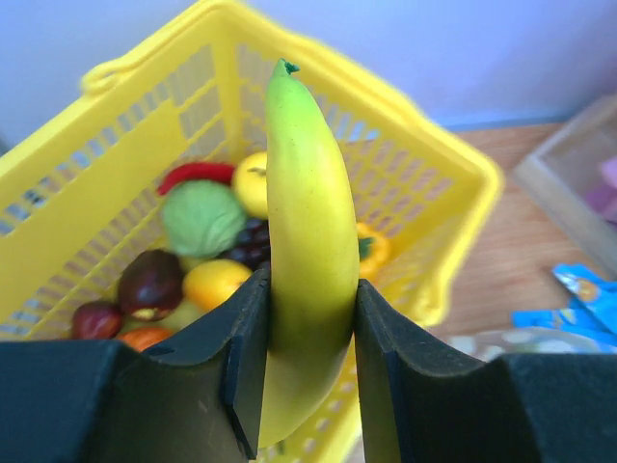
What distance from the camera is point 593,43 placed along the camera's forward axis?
52.6 centimetres

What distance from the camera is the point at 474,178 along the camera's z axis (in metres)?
0.315

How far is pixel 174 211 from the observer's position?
42.1 centimetres

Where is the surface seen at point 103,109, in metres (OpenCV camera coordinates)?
(-0.172, -0.102, 0.304)

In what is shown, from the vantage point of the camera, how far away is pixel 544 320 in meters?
0.520

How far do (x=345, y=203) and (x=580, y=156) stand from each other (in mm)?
685

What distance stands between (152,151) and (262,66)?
142 mm

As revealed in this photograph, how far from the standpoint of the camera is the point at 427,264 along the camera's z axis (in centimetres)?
30.4

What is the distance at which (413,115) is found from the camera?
1.053 feet

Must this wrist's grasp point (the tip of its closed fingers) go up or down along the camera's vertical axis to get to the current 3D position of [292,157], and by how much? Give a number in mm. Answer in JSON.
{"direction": "up", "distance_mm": 40}

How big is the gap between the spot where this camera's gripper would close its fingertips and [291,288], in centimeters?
3.0

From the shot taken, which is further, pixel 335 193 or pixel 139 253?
pixel 139 253

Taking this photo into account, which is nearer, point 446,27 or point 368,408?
point 368,408

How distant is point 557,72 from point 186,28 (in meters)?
0.546

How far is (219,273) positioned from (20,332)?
0.203 m

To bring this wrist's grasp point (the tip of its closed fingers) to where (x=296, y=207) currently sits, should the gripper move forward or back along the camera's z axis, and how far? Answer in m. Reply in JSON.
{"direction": "back", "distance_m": 0.039}

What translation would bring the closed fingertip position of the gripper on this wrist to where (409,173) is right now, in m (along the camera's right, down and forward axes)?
(0.093, -0.078, 0.215)

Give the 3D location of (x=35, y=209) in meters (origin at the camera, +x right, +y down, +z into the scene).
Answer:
(-0.229, -0.021, 0.305)

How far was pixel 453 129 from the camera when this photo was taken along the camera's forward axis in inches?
24.83

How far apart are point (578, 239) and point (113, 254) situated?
2.122 ft

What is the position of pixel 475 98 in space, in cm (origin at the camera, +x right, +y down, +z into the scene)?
(25.6, -21.6, 59.4)

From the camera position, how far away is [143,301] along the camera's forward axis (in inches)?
15.79

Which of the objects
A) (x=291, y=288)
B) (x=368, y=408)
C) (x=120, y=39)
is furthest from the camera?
(x=120, y=39)

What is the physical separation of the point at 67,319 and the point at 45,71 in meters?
0.270

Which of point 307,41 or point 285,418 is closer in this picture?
point 285,418

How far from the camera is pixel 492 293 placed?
531 millimetres

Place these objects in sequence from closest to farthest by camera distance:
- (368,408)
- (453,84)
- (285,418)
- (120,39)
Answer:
(368,408) < (285,418) < (120,39) < (453,84)
